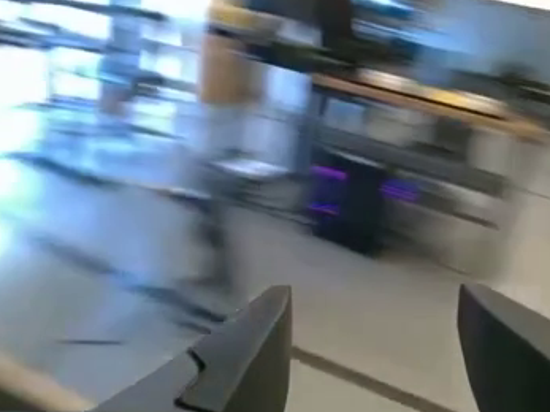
Q1. Depth check: is the surface at (335, 75) in front of the surface at (190, 70) from the camera's point of view?
A. Yes
B. No
A1. A

Q2. Tell me how far it is between the surface at (335, 75) and the surface at (404, 157).
A. 30 centimetres
B. 63 centimetres
A2. B

Q3. How far away does the surface at (404, 157) sit from the point where this was shot?
A. 289 centimetres
B. 147 centimetres
A3. A

Q4. How far off is the surface at (137, 81) from the surface at (294, 149)?
A. 28 centimetres
B. 238 centimetres
C. 116 centimetres
D. 57 centimetres
A4. C

Q5. The surface at (162, 176) to the surface at (190, 70), how far?
A. 190 centimetres
B. 662 centimetres
C. 102 centimetres
D. 354 centimetres
A5. C

Q6. Distance of the surface at (137, 81) from the lens?
A. 744 centimetres
B. 360 centimetres
A6. B

Q7. So how far away from us is the surface at (294, 149) in this picture?
A. 112 centimetres
B. 347 centimetres
C. 238 centimetres
D. 164 centimetres
A7. B

